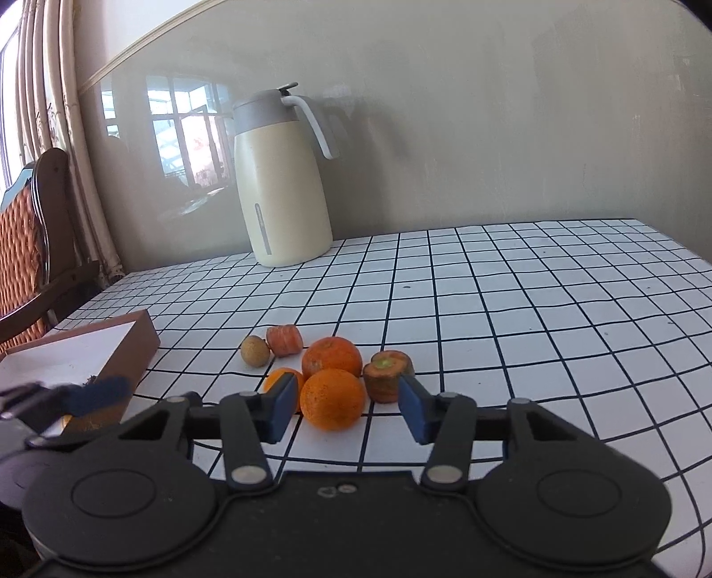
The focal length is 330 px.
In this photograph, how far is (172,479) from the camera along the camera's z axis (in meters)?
0.050

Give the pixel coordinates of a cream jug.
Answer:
(282, 187)

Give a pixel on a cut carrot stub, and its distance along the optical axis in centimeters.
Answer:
[386,375], 21.0 centimeters

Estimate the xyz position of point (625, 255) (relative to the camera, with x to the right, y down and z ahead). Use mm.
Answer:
(377, -65, 334)

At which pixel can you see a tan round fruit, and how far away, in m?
[256,350], 0.272 m

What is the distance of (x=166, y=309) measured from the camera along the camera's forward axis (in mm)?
451

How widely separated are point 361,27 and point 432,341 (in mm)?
539

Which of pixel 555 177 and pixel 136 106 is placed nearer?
pixel 555 177

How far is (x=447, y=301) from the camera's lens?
0.326m

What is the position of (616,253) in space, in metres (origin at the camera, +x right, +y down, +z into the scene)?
(0.364, -0.068, 0.343)

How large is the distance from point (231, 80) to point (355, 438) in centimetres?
64.9

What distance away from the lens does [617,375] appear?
0.179 m

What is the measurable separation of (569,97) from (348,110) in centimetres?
40.7

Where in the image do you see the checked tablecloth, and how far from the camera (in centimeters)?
[534, 311], 27.7 centimeters

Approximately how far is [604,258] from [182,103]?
802 mm

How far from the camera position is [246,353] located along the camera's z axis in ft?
0.899

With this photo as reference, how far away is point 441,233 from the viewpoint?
521 mm

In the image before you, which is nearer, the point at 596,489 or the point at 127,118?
the point at 596,489

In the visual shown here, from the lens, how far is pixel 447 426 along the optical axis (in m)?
0.076

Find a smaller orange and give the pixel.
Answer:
(280,378)

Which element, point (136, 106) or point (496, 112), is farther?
point (136, 106)

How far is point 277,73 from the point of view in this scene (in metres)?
0.494
